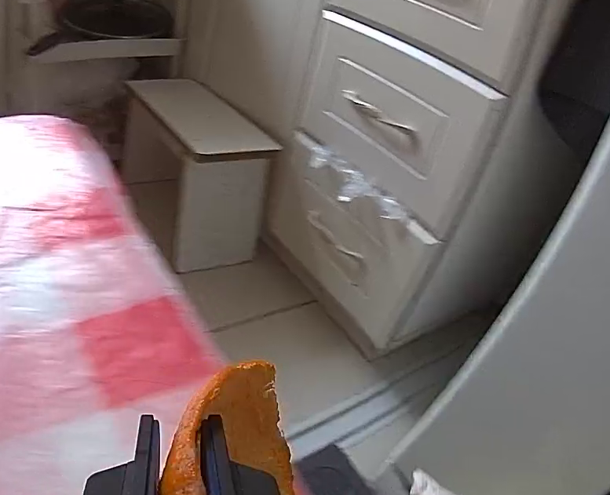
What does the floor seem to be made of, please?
The floor seems to be made of ceramic tiles.

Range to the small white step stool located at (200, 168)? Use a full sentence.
From the lens, the small white step stool located at (200, 168) is about 31.2 inches away.

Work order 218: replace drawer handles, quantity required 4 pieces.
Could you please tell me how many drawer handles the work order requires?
The work order requires 4 pieces.

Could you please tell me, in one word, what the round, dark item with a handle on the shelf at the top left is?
Pan

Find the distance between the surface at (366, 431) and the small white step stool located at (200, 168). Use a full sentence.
From the surface at (366, 431) to the small white step stool located at (200, 168) it is 20.2 inches.

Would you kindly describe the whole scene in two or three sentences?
This looks like a kitchen, with a red and white checked cloth covering a surface on the left and a low off-white stool behind it. Cream drawers with curved handles stand near the middle, and something white and crinkled pokes out of the lower one. In the foreground, a gripper holds a curved orange piece that looks like peel.

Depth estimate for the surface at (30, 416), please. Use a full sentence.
The camera is separated from the surface at (30, 416) by 6.4 inches.

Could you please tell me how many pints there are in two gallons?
There are 16 pints in two gallons.

